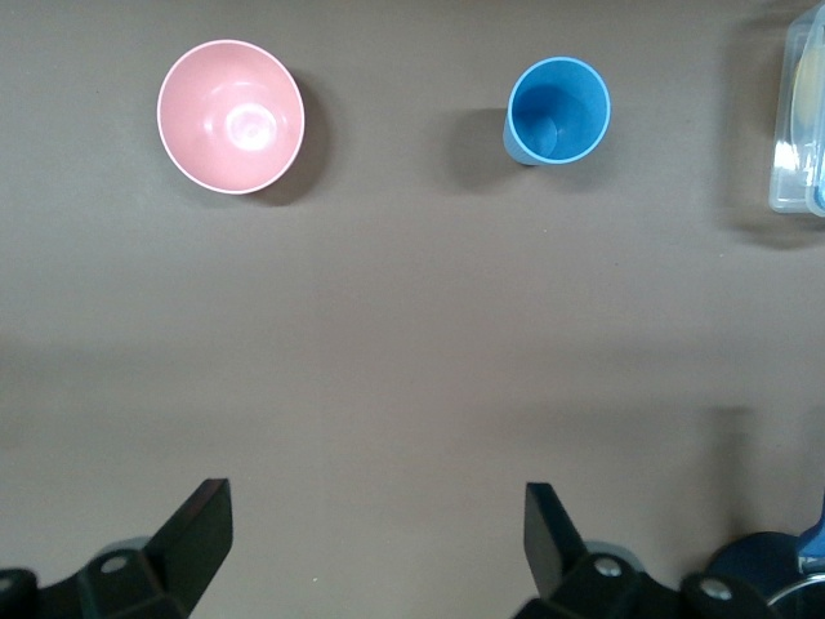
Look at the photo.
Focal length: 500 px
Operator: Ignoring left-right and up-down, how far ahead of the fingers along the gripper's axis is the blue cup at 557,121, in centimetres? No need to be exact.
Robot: approx. 35 cm
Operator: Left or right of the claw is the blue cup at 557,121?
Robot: right
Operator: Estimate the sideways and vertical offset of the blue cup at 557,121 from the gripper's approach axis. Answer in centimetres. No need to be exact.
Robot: 15 cm to the right and 21 cm up
